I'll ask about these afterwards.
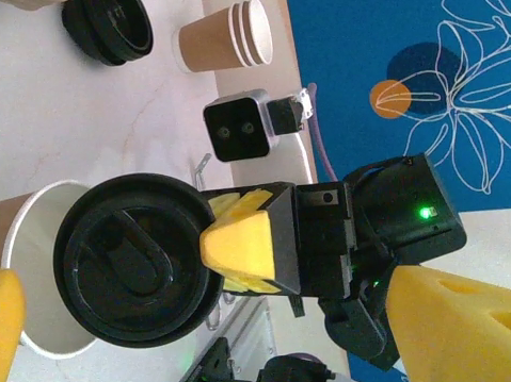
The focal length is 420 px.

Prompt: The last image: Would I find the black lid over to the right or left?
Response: left

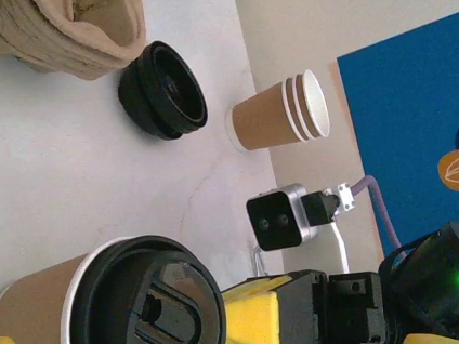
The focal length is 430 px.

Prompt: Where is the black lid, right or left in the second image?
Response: left

